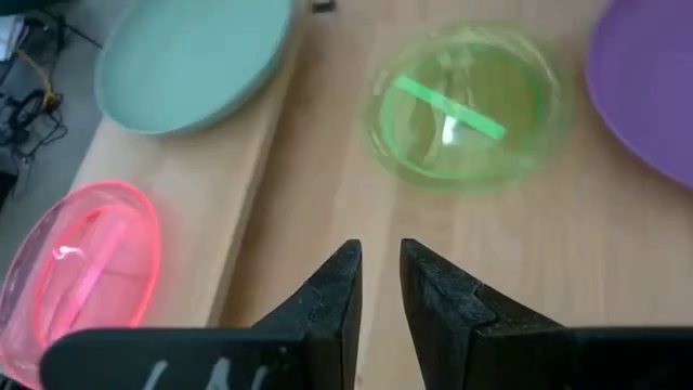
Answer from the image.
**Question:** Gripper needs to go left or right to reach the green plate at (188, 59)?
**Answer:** For the green plate at (188, 59), it's left.

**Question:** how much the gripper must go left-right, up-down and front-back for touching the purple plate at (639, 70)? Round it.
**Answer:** About 19 cm to the right, 6 cm up and 16 cm forward.

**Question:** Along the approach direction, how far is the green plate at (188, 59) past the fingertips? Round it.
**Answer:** 24 cm in the pointing direction.

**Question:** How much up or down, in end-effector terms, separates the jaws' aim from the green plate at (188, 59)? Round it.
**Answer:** Around 7 cm up, I think.

